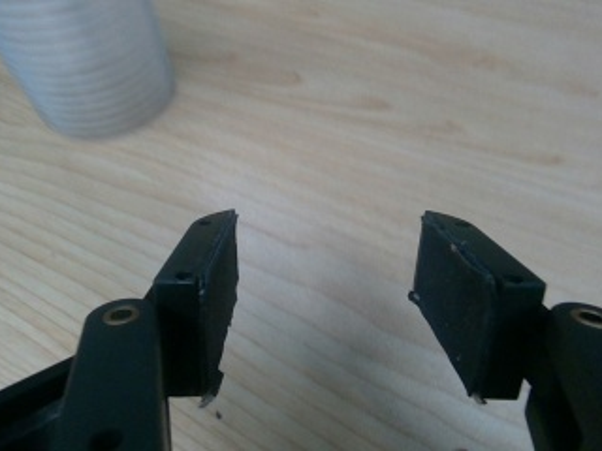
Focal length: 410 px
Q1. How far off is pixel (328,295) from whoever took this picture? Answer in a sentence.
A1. From the viewpoint of this photo, pixel (328,295) is 6.1in away.

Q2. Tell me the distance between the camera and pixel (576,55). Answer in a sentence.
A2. Looking through the camera, pixel (576,55) is about 9.4in away.

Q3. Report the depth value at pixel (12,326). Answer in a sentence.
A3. The camera is separated from pixel (12,326) by 5.7in.

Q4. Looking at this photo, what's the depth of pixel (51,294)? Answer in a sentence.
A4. The camera depth at pixel (51,294) is 5.9in.

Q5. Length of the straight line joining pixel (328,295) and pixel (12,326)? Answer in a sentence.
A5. Pixel (328,295) and pixel (12,326) are 4.6in apart.

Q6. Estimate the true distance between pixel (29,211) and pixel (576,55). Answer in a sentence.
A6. The Euclidean distance from pixel (29,211) to pixel (576,55) measures 11.8in.

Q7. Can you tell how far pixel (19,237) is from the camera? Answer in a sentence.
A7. From the look of it, pixel (19,237) is 6.5in from the camera.

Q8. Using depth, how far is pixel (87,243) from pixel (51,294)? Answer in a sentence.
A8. In the real scene, pixel (87,243) and pixel (51,294) are separated by 0.9in, point to point.

